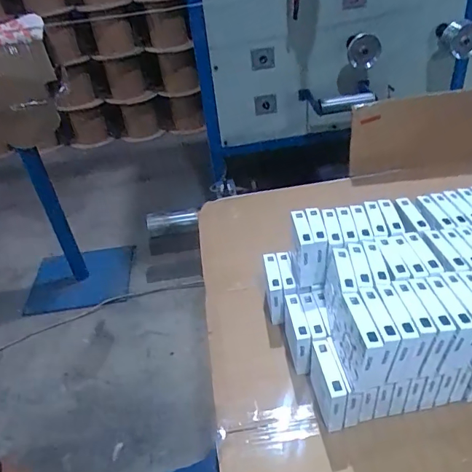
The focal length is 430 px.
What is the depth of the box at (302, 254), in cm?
68.3
